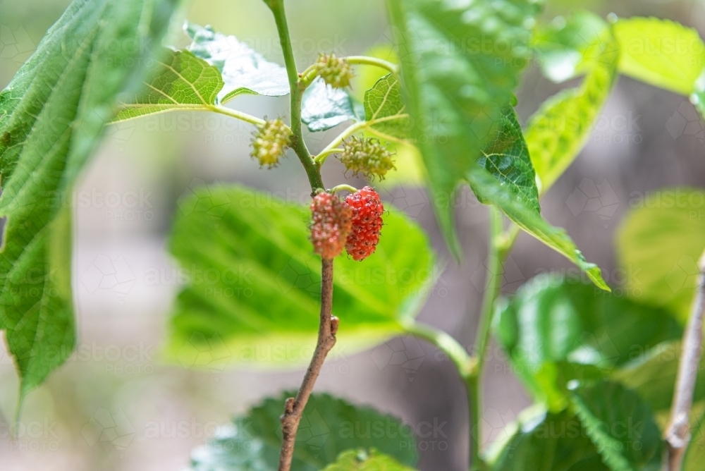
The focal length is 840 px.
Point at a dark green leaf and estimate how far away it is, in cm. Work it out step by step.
Location: (283, 282)
Endpoints: (184, 276), (429, 282)
Size in the image = sqrt((429 - 184)**2 + (282 - 276)**2) = 245 px
Real size ~ 8.6 cm
Depth = focal length * real size / size in the image = 840 * 8.6 / 245 = 29.5 cm
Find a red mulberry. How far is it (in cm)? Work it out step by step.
Location: (364, 223)
Endpoints: (361, 259), (368, 186)
Size in the image = sqrt((368 - 361)**2 + (259 - 186)**2) = 73 px
Real size ~ 1.6 cm
Depth = focal length * real size / size in the image = 840 * 1.6 / 73 = 18.4 cm
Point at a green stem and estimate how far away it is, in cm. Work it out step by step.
Location: (444, 346)
Endpoints: (409, 321), (474, 369)
Size in the image = sqrt((474 - 409)**2 + (369 - 321)**2) = 81 px
Real size ~ 2.7 cm
Depth = focal length * real size / size in the image = 840 * 2.7 / 81 = 28.0 cm
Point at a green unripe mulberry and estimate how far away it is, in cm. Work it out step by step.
Location: (366, 158)
Endpoints: (342, 149), (394, 167)
Size in the image = sqrt((394 - 342)**2 + (167 - 149)**2) = 55 px
Real size ~ 1.2 cm
Depth = focal length * real size / size in the image = 840 * 1.2 / 55 = 18.3 cm
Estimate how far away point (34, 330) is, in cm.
17.9
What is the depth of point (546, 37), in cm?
27.8
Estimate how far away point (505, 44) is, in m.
0.156
